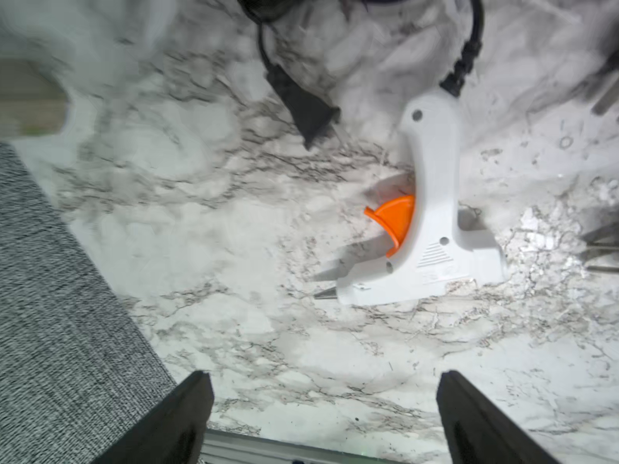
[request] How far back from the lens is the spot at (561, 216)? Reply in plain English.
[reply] In this image, the depth of the spot at (561, 216) is roughly 135 millimetres.
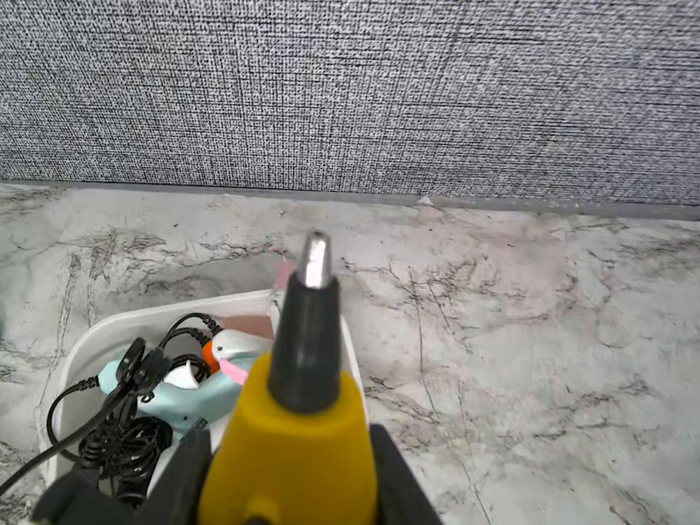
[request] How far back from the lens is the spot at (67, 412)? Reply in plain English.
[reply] In this image, the depth of the spot at (67, 412) is roughly 298 millimetres.
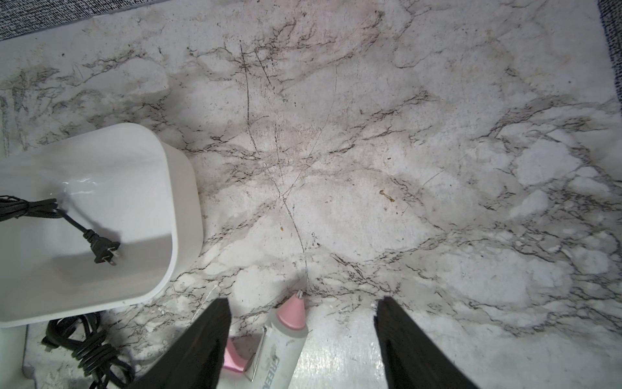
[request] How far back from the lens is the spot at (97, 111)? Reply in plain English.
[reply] In this image, the depth of the spot at (97, 111) is roughly 301 millimetres.
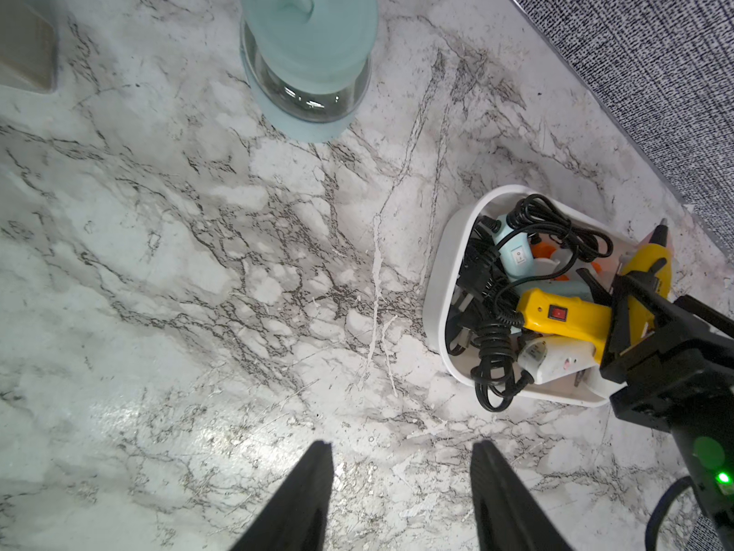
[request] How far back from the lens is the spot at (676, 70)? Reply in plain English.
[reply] In this image, the depth of the spot at (676, 70) is roughly 283 millimetres.
